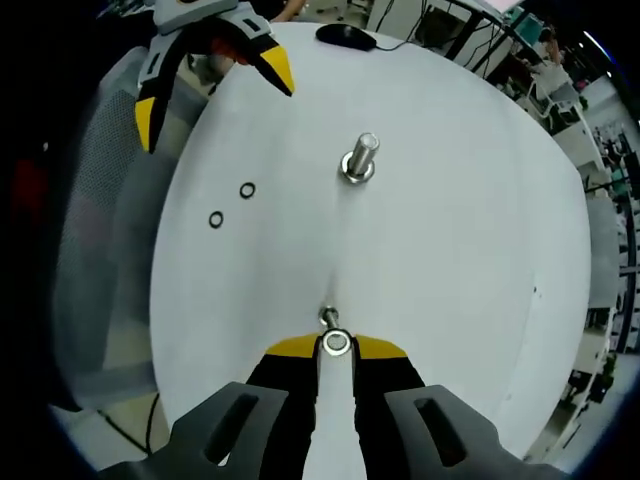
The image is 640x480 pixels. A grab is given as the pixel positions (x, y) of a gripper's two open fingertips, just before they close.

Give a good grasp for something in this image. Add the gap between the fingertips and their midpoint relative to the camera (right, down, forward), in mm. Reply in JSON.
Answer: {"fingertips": [[341, 150], [380, 168]], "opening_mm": 40, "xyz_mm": [33, -82, 188]}

